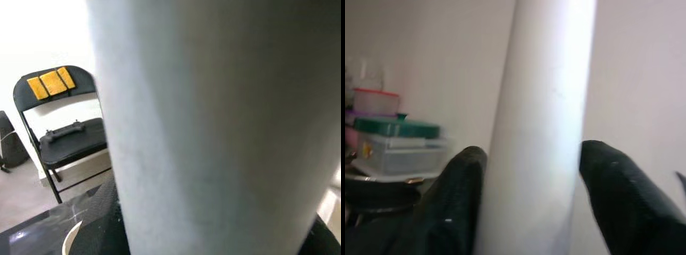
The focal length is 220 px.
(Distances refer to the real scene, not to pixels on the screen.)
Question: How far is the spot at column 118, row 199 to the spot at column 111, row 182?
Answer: about 8 millimetres

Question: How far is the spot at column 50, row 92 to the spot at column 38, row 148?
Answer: about 265 millimetres

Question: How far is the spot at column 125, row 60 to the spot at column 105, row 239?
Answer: about 49 millimetres

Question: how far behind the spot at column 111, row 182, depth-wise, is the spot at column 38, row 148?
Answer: about 911 millimetres

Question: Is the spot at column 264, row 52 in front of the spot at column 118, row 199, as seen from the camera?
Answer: yep

